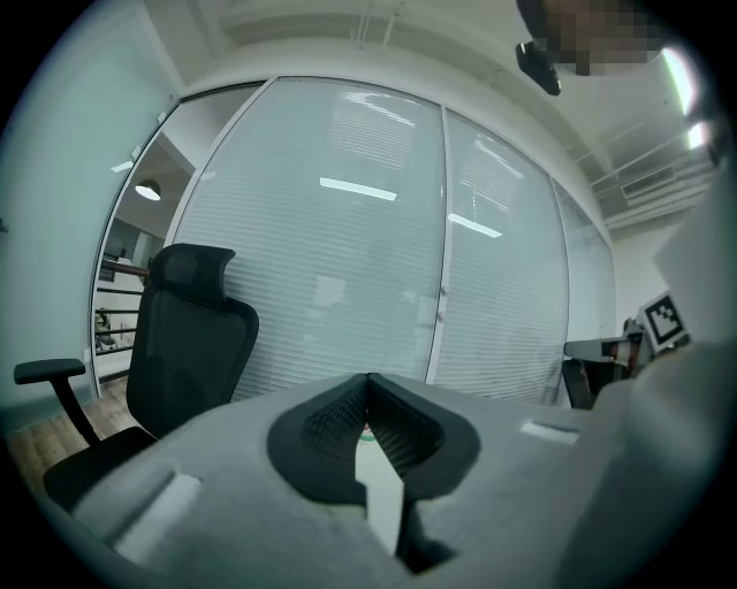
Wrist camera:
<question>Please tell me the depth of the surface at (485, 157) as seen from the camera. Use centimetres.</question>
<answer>74.1</answer>
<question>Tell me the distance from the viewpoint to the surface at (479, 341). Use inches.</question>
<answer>24.7</answer>
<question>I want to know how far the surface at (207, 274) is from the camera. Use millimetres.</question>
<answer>362</answer>
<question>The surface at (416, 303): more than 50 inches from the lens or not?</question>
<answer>no</answer>
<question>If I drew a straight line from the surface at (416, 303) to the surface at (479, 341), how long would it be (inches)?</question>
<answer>13.0</answer>
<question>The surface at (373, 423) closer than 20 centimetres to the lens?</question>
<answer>yes</answer>
